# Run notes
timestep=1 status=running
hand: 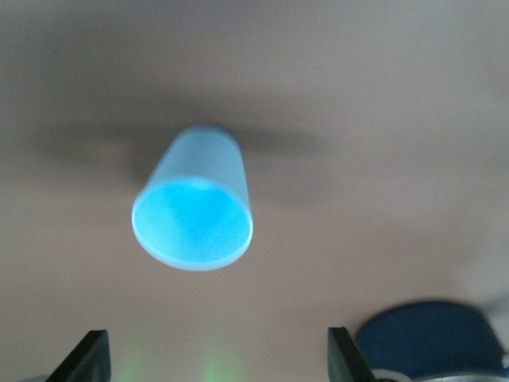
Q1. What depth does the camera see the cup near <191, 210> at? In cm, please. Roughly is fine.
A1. 30

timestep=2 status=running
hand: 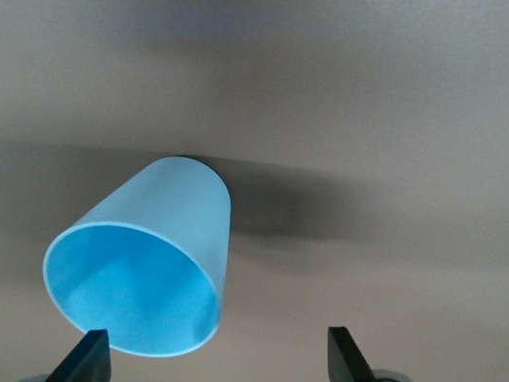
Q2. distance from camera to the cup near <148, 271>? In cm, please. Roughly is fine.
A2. 21

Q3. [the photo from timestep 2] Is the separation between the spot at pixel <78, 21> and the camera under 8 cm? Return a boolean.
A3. false

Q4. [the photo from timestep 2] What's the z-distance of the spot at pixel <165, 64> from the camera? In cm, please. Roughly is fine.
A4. 19

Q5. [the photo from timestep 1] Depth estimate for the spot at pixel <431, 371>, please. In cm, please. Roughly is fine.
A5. 35

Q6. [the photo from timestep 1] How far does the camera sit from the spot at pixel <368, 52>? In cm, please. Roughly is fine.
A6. 25

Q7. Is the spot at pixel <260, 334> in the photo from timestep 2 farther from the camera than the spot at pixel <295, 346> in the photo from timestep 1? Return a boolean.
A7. false

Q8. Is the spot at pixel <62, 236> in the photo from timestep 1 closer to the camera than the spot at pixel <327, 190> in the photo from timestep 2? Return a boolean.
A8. false

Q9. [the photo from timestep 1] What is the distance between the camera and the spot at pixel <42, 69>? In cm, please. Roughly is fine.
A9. 26

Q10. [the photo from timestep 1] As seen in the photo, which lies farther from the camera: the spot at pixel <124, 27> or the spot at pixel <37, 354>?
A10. spot at pixel <37, 354>

